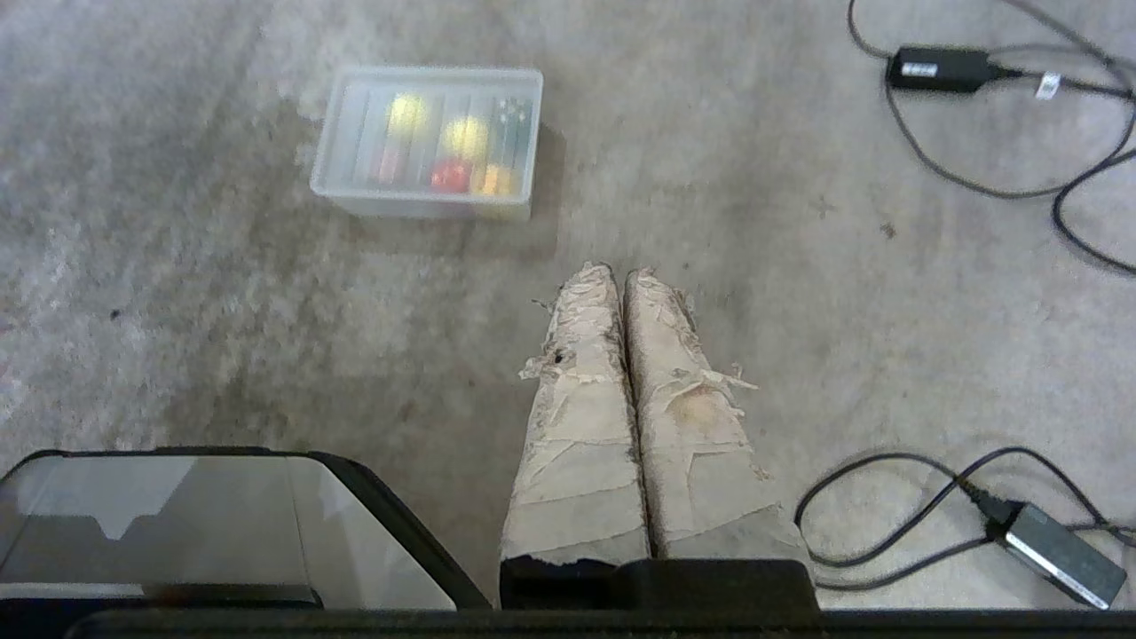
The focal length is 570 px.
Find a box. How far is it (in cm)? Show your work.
Location: (428, 138)
Edge pixels: (320, 139), (535, 145)
Size in pixels = √((535 − 320)² + (145 − 139)²) = 215 px
True size ≈ 27.1 cm
Distance from the camera = focal length × true size / size in pixels = 570 × 27.1 / 215 = 71.8 cm
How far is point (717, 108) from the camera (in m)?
0.767
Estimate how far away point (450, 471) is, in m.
0.661
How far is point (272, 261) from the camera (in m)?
0.746
